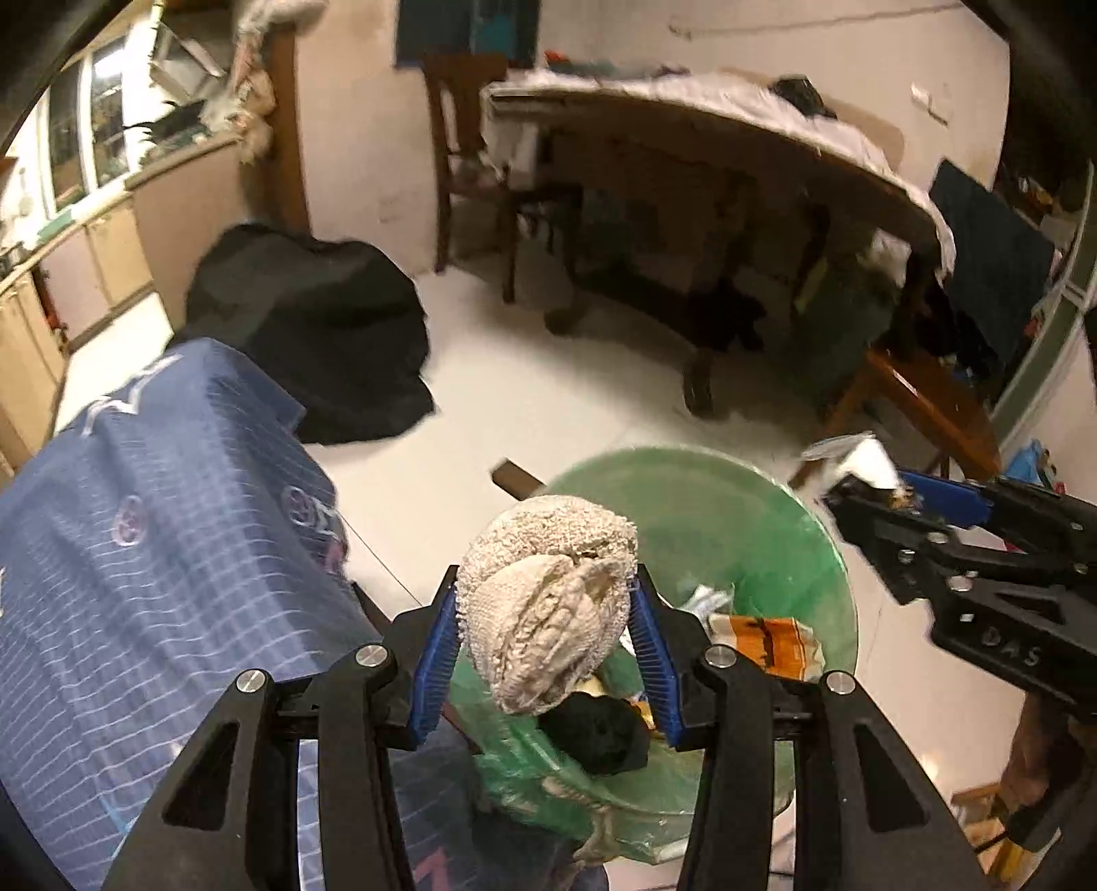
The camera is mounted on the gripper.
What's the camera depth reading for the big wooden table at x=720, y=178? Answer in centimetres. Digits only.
54.8
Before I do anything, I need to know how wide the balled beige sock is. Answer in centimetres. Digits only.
4.5
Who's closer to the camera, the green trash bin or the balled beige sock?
balled beige sock
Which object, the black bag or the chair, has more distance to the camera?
chair
